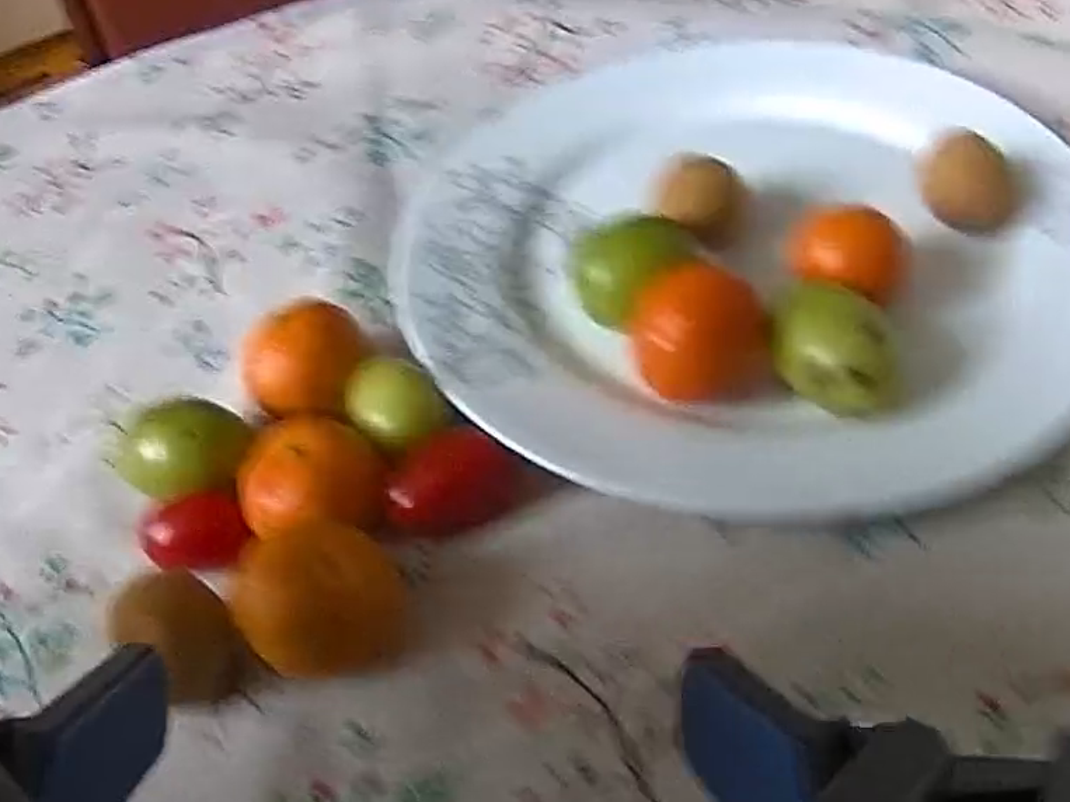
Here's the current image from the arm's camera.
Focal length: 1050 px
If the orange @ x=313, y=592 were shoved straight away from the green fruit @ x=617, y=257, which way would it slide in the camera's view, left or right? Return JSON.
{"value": "left"}
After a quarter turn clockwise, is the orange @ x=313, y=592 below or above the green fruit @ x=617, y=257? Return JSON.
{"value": "above"}
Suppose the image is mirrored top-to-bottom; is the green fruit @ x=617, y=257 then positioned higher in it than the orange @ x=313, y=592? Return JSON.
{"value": "no"}
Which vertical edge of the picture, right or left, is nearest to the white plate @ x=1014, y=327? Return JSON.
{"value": "right"}
